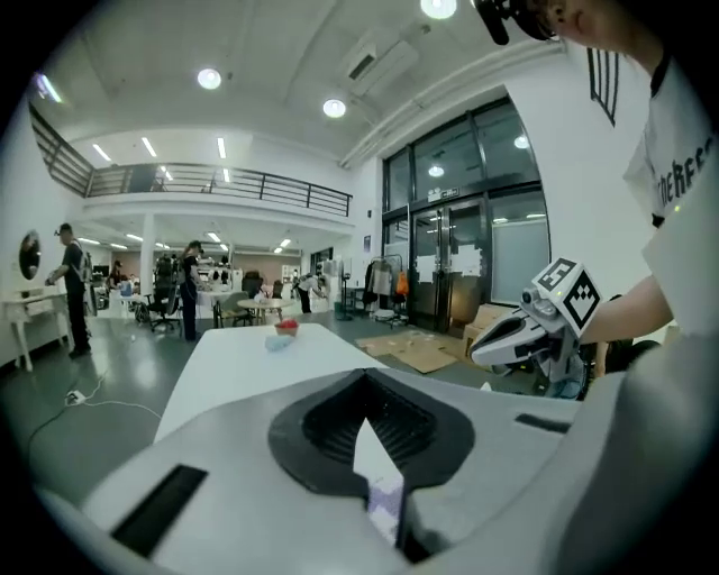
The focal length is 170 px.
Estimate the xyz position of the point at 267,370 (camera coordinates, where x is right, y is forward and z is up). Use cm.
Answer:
(-29.5, 45.8, -25.9)

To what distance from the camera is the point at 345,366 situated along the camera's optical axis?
20.98 inches

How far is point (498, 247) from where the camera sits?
349.6cm

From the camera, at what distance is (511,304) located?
3.168 m

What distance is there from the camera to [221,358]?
18.32 inches

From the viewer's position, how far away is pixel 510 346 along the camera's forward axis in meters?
0.164

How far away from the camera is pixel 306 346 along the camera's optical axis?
68.3 cm

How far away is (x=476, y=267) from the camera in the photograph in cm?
394.3

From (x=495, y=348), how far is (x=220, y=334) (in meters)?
1.014

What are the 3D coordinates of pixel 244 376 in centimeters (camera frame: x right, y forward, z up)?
(-34.2, 39.9, -26.0)

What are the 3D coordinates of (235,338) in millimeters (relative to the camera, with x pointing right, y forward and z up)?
(-586, 658, -238)

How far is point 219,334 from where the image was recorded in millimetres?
679

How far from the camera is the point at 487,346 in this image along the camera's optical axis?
0.190 m
